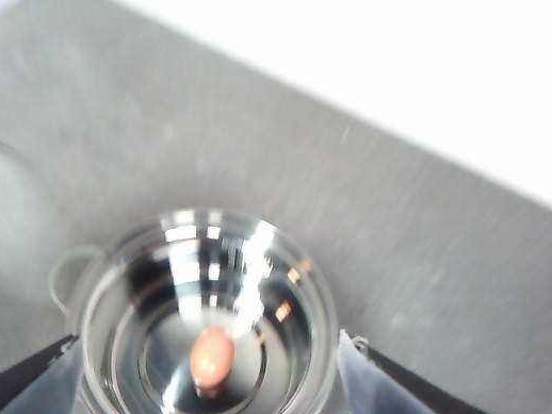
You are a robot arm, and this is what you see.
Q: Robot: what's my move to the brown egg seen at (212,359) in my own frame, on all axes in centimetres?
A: 0.6 cm to the left / 19.5 cm down / 28.6 cm forward
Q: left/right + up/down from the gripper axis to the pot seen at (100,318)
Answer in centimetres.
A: 10.9 cm to the left / 14.5 cm down
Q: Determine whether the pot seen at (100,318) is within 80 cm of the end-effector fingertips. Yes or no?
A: yes
